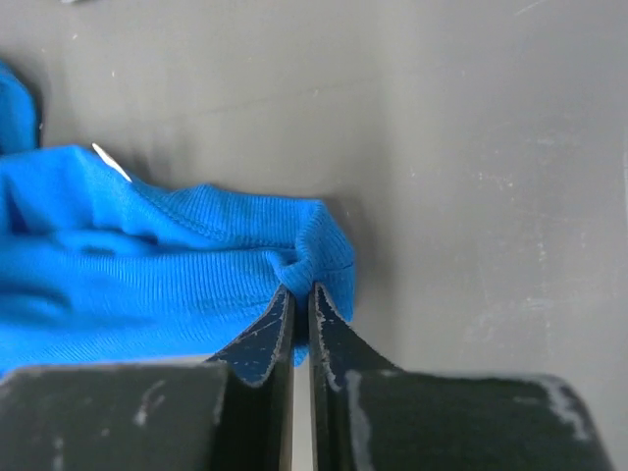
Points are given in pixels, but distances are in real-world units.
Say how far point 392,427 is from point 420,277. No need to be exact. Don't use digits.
five inches

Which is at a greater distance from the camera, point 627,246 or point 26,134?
point 26,134

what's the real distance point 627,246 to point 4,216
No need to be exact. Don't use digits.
ten inches

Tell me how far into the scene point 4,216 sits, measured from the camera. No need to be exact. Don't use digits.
seven inches

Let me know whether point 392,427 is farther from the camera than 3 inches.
no

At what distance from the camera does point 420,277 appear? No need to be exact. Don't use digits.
six inches

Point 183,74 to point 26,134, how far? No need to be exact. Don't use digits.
three inches

